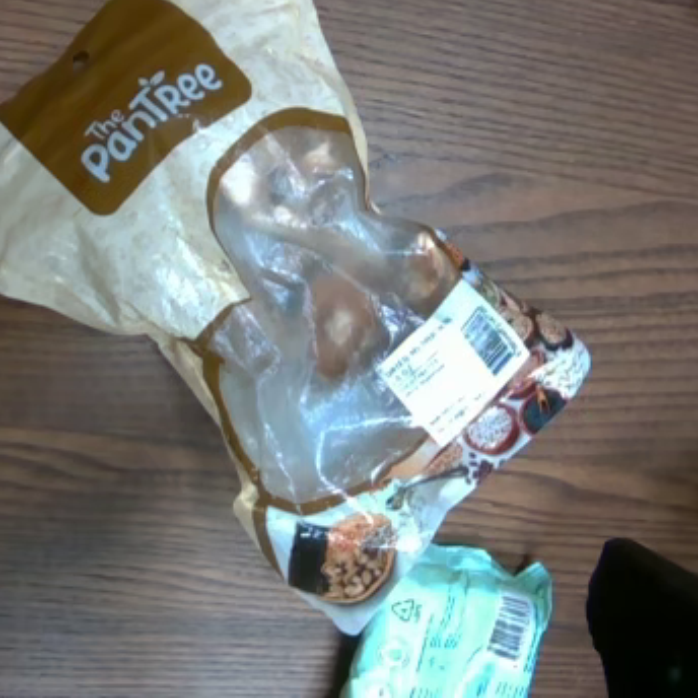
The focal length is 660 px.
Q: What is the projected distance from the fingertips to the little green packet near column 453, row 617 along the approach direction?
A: 11.2 cm.
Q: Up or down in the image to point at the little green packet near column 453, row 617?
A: Down.
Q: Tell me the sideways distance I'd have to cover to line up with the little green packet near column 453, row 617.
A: 7.3 cm to the right.
